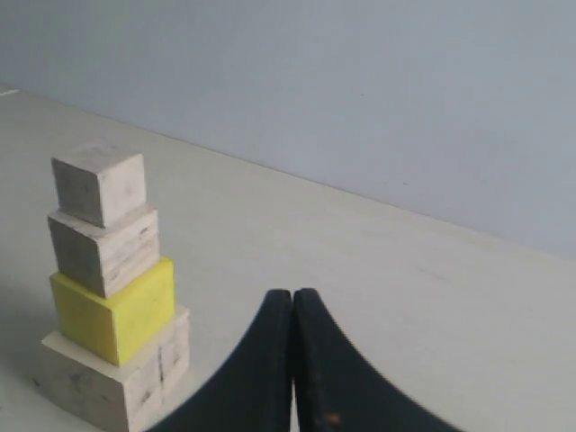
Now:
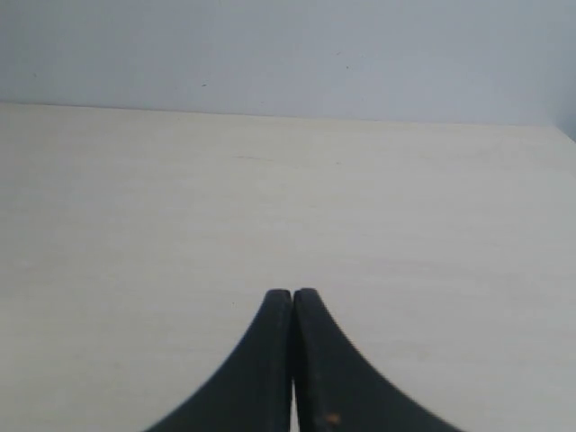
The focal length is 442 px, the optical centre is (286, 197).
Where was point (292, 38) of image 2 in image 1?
[509, 164]
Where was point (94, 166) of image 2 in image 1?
[290, 245]
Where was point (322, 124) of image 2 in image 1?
[517, 254]
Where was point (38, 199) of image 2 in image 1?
[242, 268]
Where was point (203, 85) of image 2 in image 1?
[402, 184]
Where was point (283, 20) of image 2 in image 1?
[503, 146]
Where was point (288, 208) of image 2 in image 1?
[464, 354]
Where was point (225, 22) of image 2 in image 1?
[442, 136]
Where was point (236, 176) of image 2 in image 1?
[415, 296]
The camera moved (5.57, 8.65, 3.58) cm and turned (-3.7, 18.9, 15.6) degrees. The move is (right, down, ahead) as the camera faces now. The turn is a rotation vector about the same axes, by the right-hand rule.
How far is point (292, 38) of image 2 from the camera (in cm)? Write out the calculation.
Match in image 1: (509, 164)
Lens distortion: small
Without the rotation = (509, 164) rotated by (3.7, -18.9, -15.6) degrees = (331, 105)
Disparity in y = 105 - 38 = 67 px
Pixels from centre = 105 - 197 = -92 px
Depth = (focal length · move down - pixels from centre · move ahead) / disparity = (442 · 8.65 - (-92) · 3.58) / 67 = (3823.3 - (-329.36)) / 67 = 4152.66 / 67 = 62.0 cm
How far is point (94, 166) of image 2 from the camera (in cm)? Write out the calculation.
Match in image 1: (290, 245)
Lens distortion: small
Without the rotation = (290, 245) rotated by (3.7, -18.9, -15.6) degrees = (151, 236)
Disparity in y = 236 - 166 = 70 px
Pixels from centre = 236 - 197 = 39 px
Depth = (focal length · move down - pixels from centre · move ahead) / disparity = (442 · 8.65 - 39 · 3.58) / 70 = (3823.3 - 139.62) / 70 = 3683.68 / 70 = 52.6 cm
